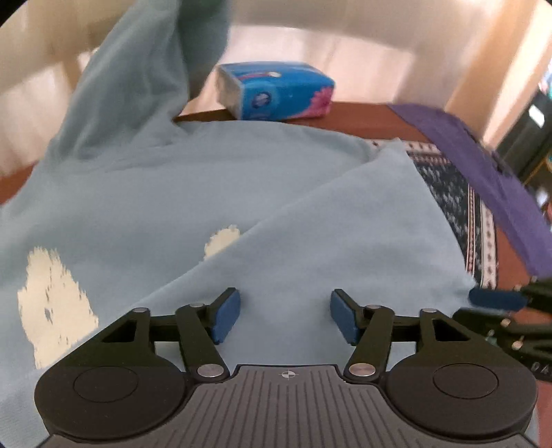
Say the depth of the light blue sweatshirt at pixel (207, 179). 20.4 cm
How far apart are the surface at (198, 107) and the light blue sweatshirt at pixel (207, 179) in real space, point to point? 16.9 cm
Depth estimate for the surface at (231, 158), please. 22.4 cm
checking depth order, the surface at (220, 236) or the surface at (425, 410) nearer the camera? the surface at (425, 410)
How far from the camera would you say the surface at (209, 19) is? 21.4 cm
What's the range from the camera to the surface at (198, 107)? 31.0 cm
